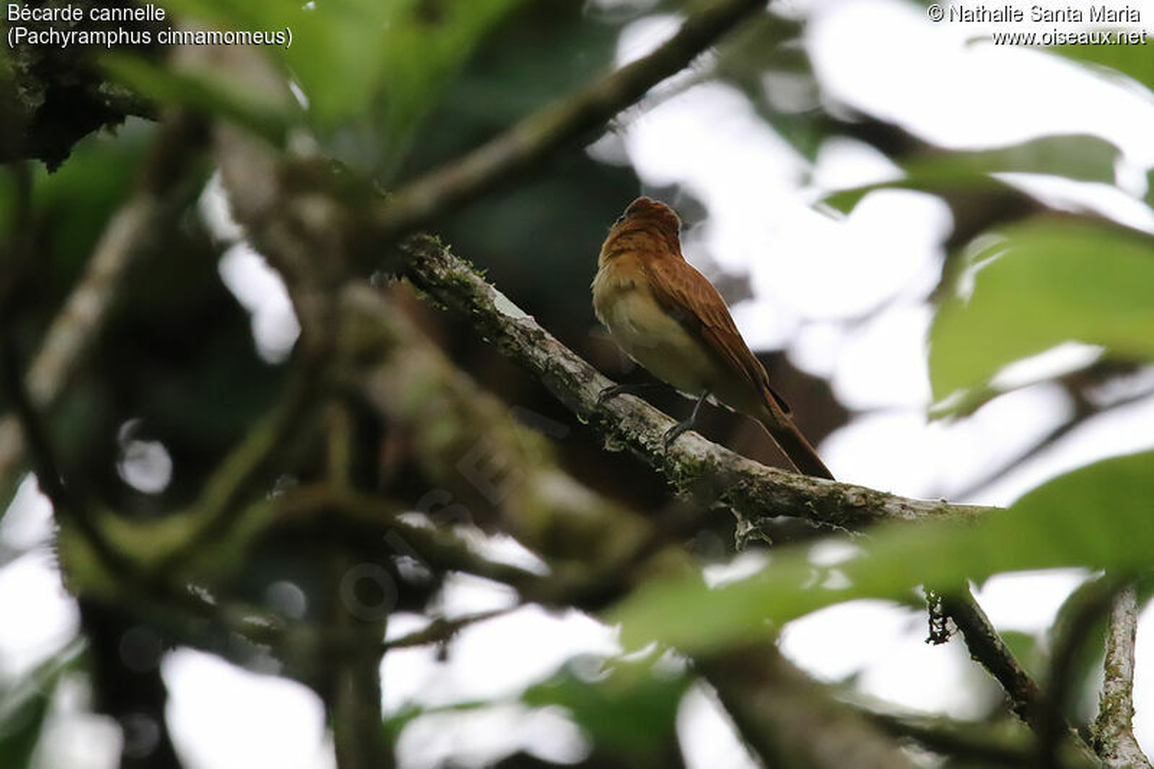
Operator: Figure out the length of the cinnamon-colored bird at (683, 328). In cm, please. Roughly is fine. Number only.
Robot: 13
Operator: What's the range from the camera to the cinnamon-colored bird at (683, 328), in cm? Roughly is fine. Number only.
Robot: 75
